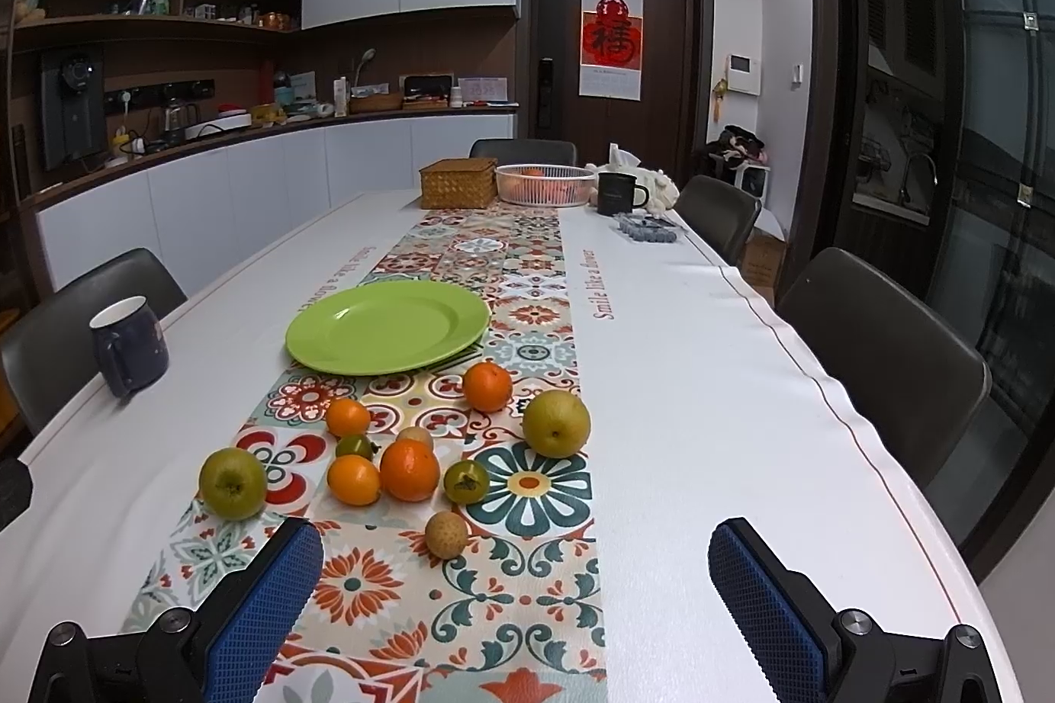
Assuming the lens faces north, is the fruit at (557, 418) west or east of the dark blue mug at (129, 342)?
east

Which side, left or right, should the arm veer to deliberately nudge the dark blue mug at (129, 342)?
left

